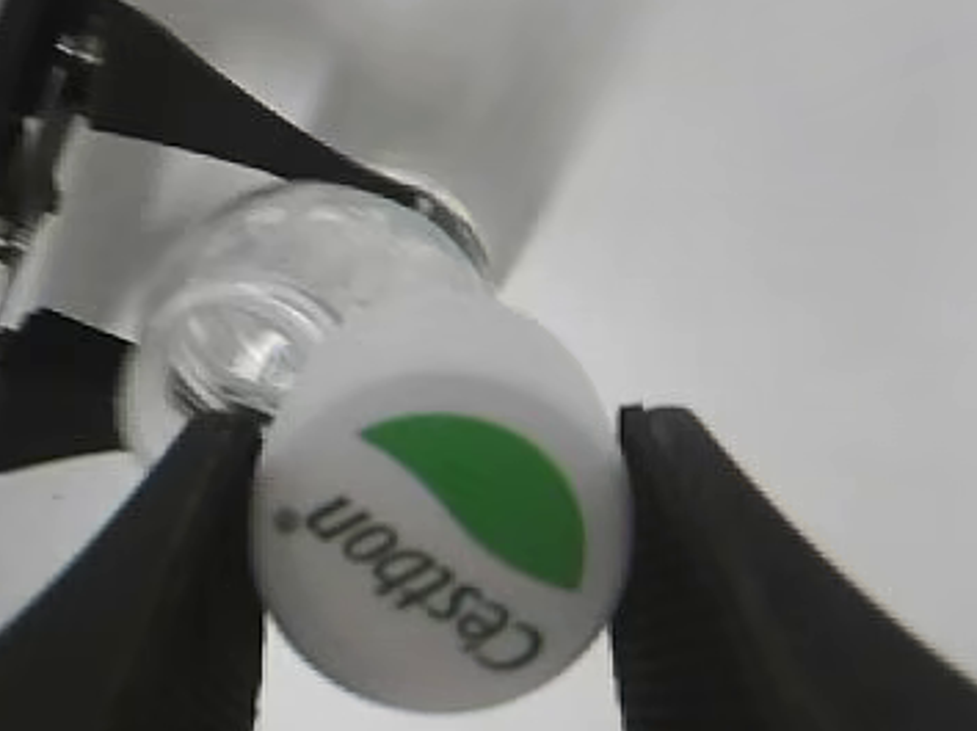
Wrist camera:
2.4 in of clearance, enough for the white cap?
Answer:
Yes
The white cap — depth in inches?
Answer:
4.2
